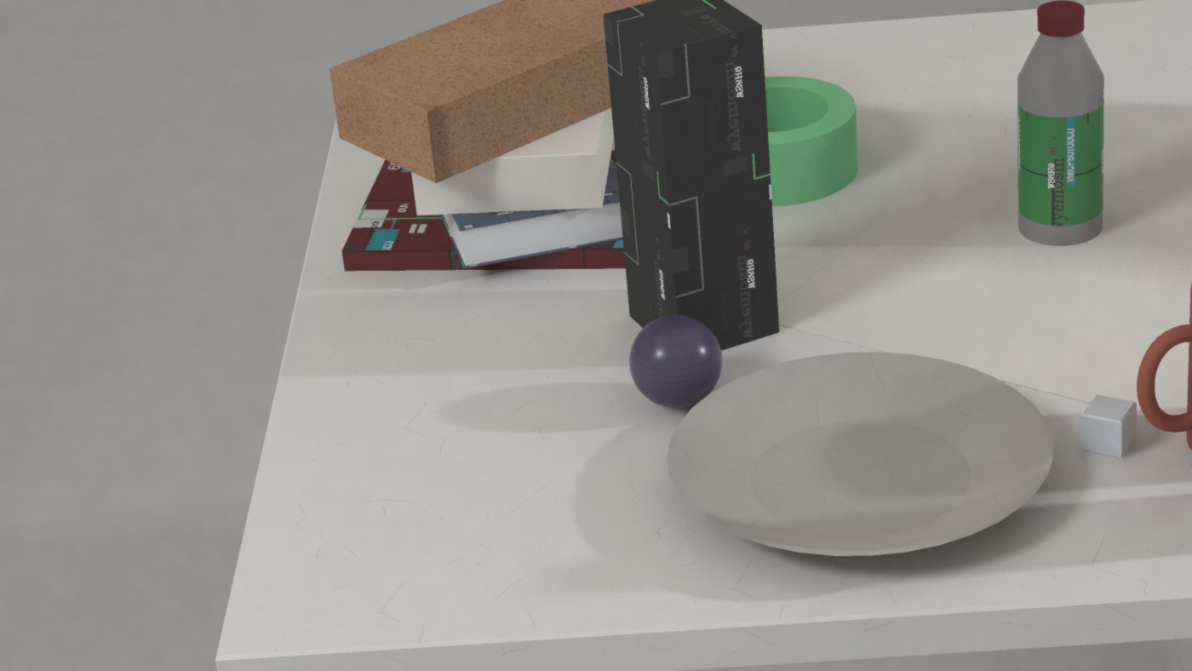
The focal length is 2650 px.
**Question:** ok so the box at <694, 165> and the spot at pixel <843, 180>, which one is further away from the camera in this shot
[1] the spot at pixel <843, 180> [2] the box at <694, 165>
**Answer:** [1] the spot at pixel <843, 180>

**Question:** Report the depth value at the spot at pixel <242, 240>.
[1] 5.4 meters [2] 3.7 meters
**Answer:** [2] 3.7 meters

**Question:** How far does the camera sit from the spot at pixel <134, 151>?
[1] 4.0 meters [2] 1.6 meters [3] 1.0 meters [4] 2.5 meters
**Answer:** [1] 4.0 meters

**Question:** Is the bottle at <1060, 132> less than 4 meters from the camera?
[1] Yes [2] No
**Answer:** [1] Yes

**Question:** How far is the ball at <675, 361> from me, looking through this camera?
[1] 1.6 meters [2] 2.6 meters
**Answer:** [1] 1.6 meters

